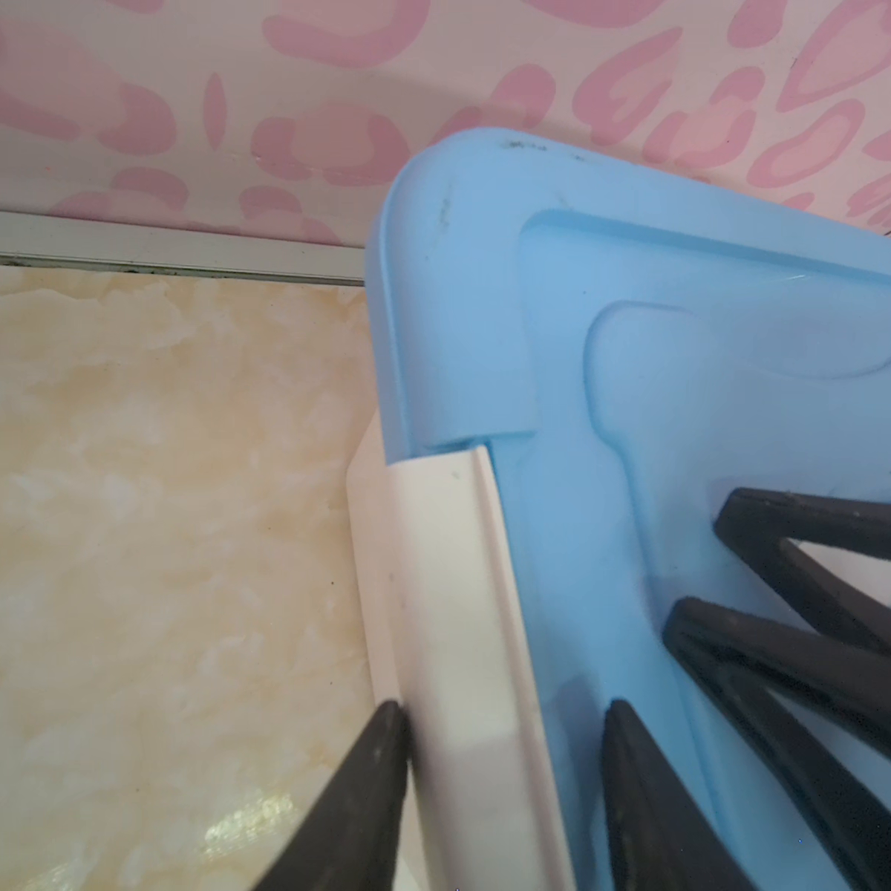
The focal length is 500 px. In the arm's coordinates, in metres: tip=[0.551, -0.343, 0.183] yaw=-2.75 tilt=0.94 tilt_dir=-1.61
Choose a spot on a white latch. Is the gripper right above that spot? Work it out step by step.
White latch: pixel (454, 587)
Spot straight below the gripper: (496, 733)
Gap right in the picture ≈ -0.014 m
Gap up in the picture ≈ 0.023 m
Picture right, in the arm's axes = (cos(yaw), sin(yaw)) = (cos(-2.75), sin(-2.75)) = (-0.924, -0.382)
Picture up, in the arm's axes = (-sin(yaw), cos(yaw)) = (0.382, -0.924)
Move = gap right × picture right + gap up × picture up = -0.014 × (-0.924, -0.382) + 0.023 × (0.382, -0.924) = (0.022, -0.016) m
New position = tip + move = (0.551, -0.343) + (0.022, -0.016) = (0.573, -0.359) m
Length of the move = √(0.022² + (-0.016)²) = 0.027 m
Lined up (within 0.02 m)? 0.027 ≥ 0.02, so no
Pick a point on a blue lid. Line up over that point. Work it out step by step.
Blue lid: pixel (772, 370)
Spot straight below the gripper: (496, 733)
Gap right in the picture ≈ 0.095 m
Gap up in the picture ≈ 0.091 m
Picture right, in the arm's axes = (cos(yaw), sin(yaw)) = (cos(-2.75), sin(-2.75)) = (-0.924, -0.382)
Picture up, in the arm's axes = (-sin(yaw), cos(yaw)) = (0.382, -0.924)
Move = gap right × picture right + gap up × picture up = 0.095 × (-0.924, -0.382) + 0.091 × (0.382, -0.924) = (-0.053, -0.120) m
New position = tip + move = (0.551, -0.343) + (-0.053, -0.120) = (0.498, -0.463) m
Length of the move = √((-0.053)² + (-0.120)²) = 0.131 m
Already lined up (within 0.02 m)? 0.131 ≥ 0.02, so no
